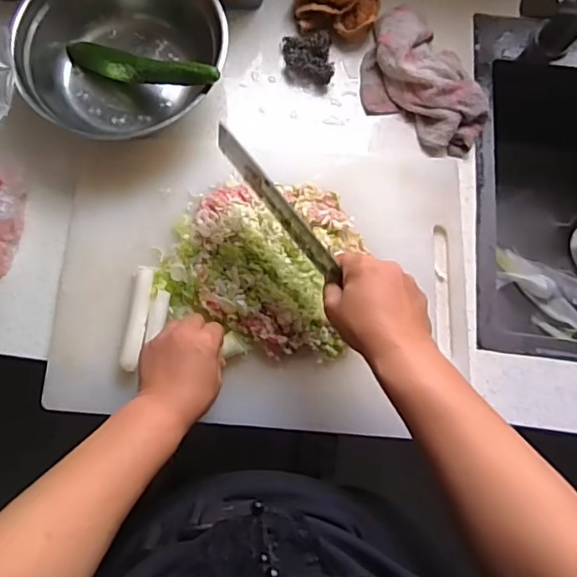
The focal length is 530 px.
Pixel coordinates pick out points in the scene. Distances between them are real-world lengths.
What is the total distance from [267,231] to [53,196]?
10.33 inches

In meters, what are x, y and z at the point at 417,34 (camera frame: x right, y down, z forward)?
(0.157, -0.323, 0.653)

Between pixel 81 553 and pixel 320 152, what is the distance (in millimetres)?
488

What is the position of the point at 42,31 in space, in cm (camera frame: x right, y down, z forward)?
(-32.0, -33.5, 61.1)

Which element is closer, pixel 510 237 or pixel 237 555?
pixel 237 555

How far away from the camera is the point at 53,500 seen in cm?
37.4

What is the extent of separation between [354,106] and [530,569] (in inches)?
20.05

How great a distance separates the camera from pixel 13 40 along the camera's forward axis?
0.553m

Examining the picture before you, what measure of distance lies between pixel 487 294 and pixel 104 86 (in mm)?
540

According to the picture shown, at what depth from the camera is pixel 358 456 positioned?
53.12 inches

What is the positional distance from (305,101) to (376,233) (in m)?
0.194

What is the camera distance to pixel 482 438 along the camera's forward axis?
406mm

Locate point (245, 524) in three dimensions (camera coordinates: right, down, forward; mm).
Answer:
(-32, 148, 365)

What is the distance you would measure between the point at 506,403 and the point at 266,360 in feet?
0.885

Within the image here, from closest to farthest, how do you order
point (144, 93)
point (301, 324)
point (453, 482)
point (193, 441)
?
point (453, 482)
point (301, 324)
point (144, 93)
point (193, 441)

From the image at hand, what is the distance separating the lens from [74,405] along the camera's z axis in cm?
56.0

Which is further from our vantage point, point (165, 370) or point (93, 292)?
point (93, 292)

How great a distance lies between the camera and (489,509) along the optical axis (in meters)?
0.392

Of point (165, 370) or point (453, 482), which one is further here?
point (165, 370)

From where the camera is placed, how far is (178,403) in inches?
18.38

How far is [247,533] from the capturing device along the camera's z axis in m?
0.359

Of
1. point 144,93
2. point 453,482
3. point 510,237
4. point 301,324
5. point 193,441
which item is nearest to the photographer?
point 453,482

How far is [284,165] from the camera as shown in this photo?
65.0 cm
